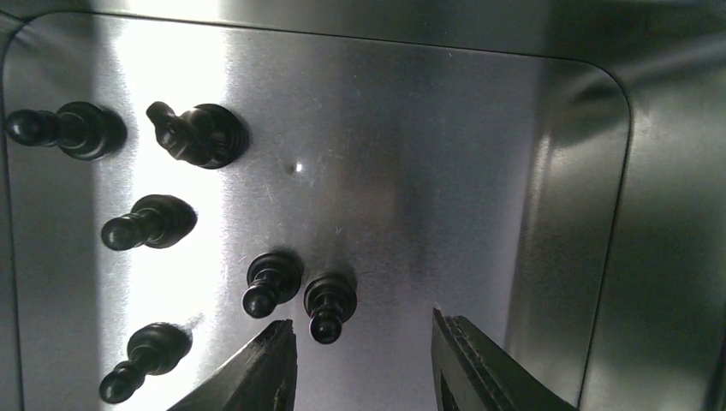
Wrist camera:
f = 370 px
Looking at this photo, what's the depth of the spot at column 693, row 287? 11.7 centimetres
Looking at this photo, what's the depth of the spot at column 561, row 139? 10.8 centimetres
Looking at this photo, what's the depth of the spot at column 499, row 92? 10.6 centimetres
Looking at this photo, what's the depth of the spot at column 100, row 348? 11.3 centimetres
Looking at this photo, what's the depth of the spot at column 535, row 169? 11.0 centimetres
